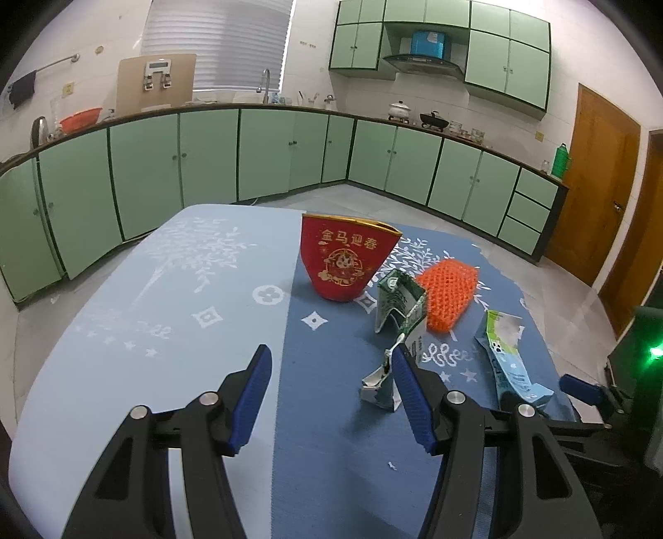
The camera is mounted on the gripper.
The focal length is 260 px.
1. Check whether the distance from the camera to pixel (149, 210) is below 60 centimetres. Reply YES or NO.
NO.
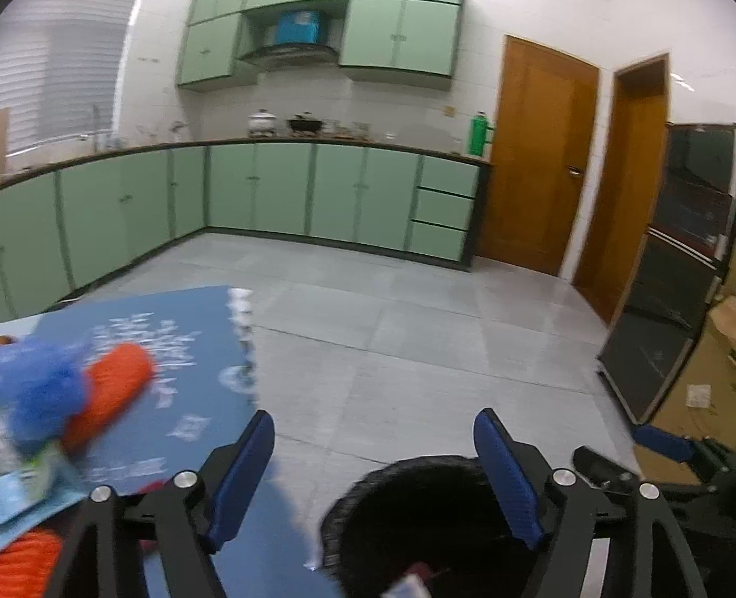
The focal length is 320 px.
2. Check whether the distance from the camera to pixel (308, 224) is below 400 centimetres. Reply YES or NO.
YES.
